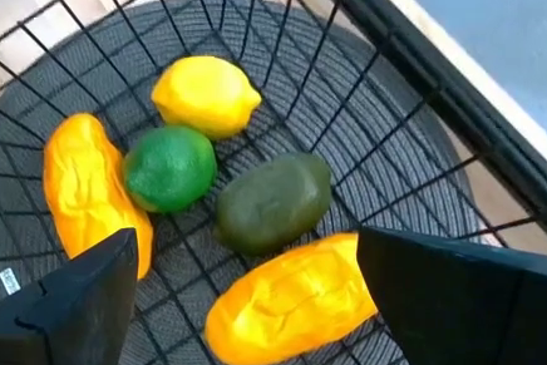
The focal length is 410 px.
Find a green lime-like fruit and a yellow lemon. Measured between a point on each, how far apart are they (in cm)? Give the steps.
Green lime-like fruit: at (169, 162), depth ≈ 24.1 cm
Yellow lemon: at (206, 98), depth ≈ 24.8 cm
Offset in the image plane ≈ 4.4 cm
Depth offset = 24.8 - 24.1 = 0.7 cm
Total distance = sqrt(offset in the image plane^2 + depth offset^2) = sqrt(4.4^2 + 0.7^2) = 4.5 cm
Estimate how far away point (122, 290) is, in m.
0.091
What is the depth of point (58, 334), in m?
0.061
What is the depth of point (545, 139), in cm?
25.6
